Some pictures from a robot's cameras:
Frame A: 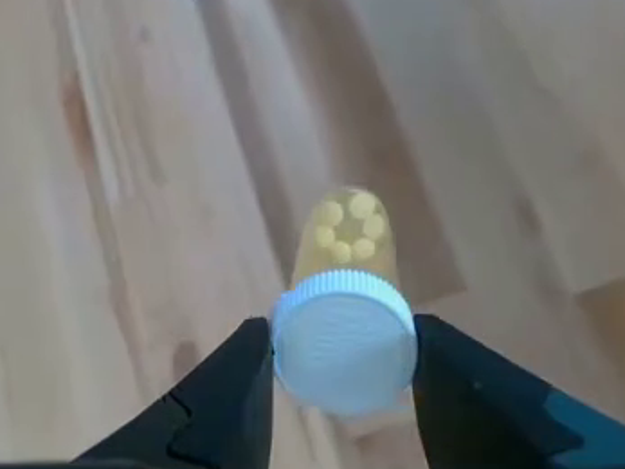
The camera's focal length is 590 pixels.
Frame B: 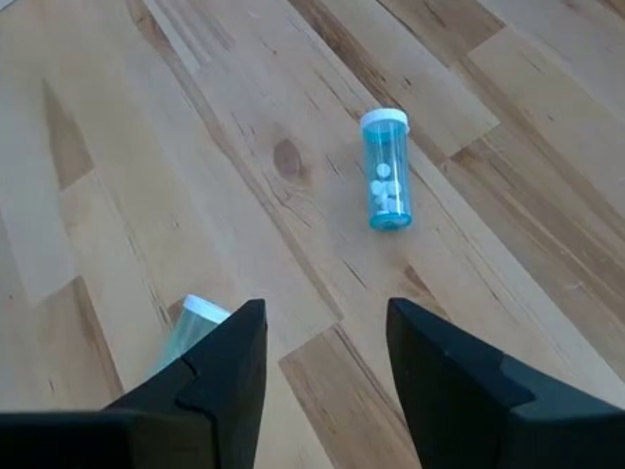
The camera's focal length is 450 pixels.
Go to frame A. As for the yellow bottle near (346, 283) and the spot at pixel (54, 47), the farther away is the spot at pixel (54, 47).
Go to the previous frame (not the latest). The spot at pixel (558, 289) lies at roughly 10.9 in from the camera.
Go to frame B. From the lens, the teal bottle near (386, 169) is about 9.8 in away.
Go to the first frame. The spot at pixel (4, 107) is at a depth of 15.0 in.
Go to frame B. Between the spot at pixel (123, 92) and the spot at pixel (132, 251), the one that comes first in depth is the spot at pixel (132, 251).
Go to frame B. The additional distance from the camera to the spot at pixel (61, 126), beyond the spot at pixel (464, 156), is 3.3 in.
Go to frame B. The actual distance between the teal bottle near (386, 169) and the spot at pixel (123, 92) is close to 8.4 in.
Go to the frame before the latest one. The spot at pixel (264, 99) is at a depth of 13.3 in.
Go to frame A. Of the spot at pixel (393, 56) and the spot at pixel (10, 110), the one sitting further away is the spot at pixel (10, 110).
